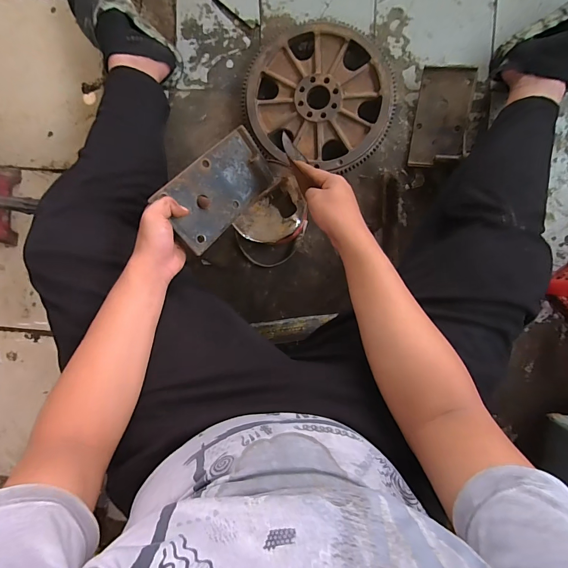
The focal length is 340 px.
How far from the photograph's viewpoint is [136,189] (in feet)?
1.782

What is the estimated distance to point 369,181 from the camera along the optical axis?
0.743m

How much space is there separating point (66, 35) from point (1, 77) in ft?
0.593

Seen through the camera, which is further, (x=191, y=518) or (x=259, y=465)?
(x=259, y=465)

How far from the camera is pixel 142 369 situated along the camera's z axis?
17.67 inches

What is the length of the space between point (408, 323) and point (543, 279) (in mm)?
225

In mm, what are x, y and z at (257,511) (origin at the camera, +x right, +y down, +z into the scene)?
(-21, 177, 262)

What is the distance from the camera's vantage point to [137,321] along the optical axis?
444 mm

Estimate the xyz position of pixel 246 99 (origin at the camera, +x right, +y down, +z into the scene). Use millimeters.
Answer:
(-79, -386, 703)

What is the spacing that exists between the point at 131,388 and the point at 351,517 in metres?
0.305

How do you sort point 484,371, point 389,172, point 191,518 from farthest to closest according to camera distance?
1. point 389,172
2. point 484,371
3. point 191,518

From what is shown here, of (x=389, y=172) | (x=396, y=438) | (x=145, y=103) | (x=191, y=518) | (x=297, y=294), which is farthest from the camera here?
(x=297, y=294)

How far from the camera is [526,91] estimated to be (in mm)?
606

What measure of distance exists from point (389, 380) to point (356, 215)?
21.7 centimetres

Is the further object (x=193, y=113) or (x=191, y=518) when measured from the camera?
(x=193, y=113)

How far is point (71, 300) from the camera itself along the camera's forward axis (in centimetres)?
49.1

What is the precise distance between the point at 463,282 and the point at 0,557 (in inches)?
23.33

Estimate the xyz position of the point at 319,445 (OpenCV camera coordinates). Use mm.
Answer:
(38, 169, 353)

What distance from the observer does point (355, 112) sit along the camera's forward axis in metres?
0.699

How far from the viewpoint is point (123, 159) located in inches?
23.62

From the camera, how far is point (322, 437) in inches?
14.30

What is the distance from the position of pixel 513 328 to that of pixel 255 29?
762 mm

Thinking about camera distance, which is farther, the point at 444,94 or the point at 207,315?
the point at 444,94
